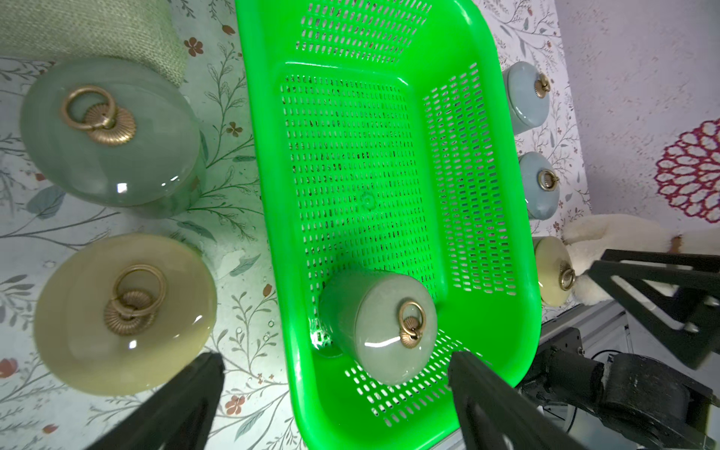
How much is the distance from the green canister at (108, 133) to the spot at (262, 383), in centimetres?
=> The real-world distance between the green canister at (108, 133) and the spot at (262, 383) is approximately 21.6cm.
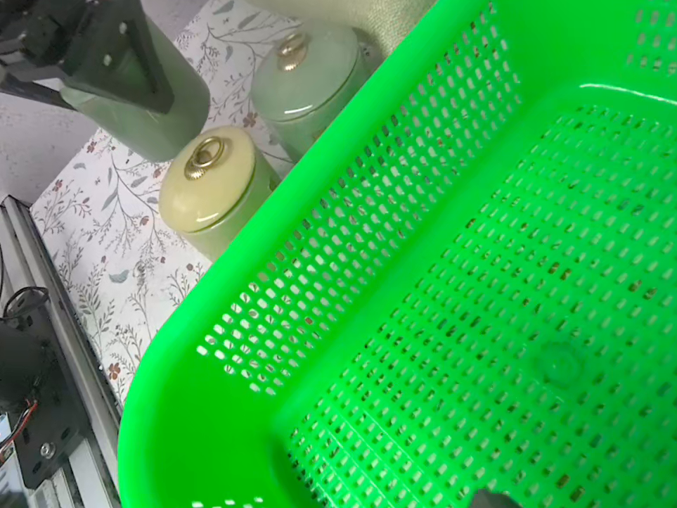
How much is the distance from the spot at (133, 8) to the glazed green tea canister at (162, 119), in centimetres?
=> The real-world distance between the spot at (133, 8) and the glazed green tea canister at (162, 119) is approximately 6.5cm.
